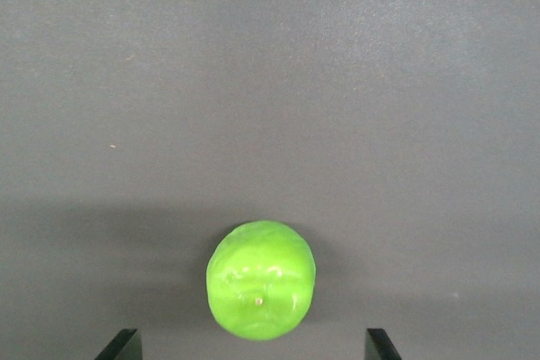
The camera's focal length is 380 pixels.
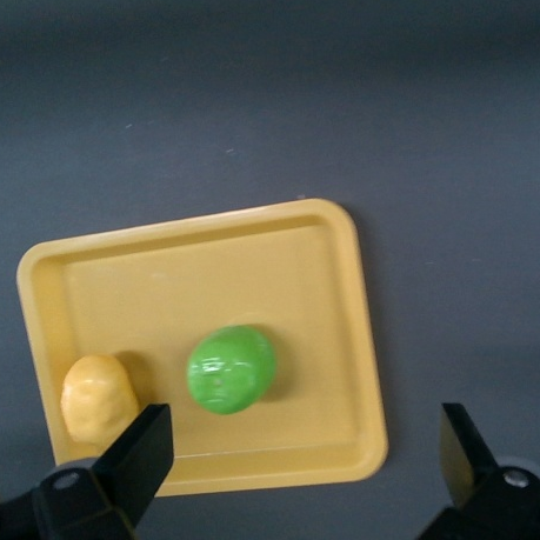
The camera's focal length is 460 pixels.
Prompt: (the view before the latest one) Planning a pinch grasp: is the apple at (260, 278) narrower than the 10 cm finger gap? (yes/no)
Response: yes

